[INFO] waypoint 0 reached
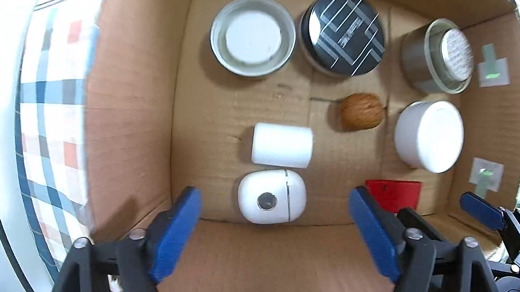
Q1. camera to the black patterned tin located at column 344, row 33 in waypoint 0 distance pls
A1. 0.158 m.

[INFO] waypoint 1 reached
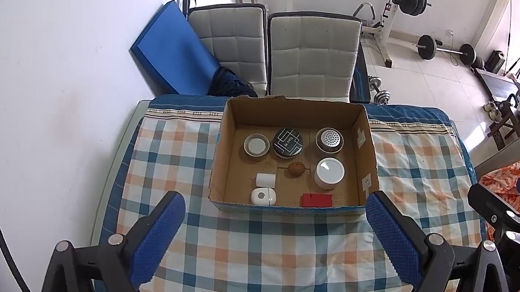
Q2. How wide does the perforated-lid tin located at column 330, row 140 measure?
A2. 0.067 m.

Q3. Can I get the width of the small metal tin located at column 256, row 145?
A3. 0.065 m.

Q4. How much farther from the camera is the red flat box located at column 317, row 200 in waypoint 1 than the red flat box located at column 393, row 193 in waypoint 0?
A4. 0.288 m.

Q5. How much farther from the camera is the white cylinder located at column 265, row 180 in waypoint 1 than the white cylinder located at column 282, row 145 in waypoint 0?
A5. 0.328 m.

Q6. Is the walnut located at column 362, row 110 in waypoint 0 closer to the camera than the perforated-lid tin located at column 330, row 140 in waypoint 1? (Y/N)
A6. Y.

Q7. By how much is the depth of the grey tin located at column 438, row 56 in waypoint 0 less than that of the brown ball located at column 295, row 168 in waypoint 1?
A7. 0.376 m.

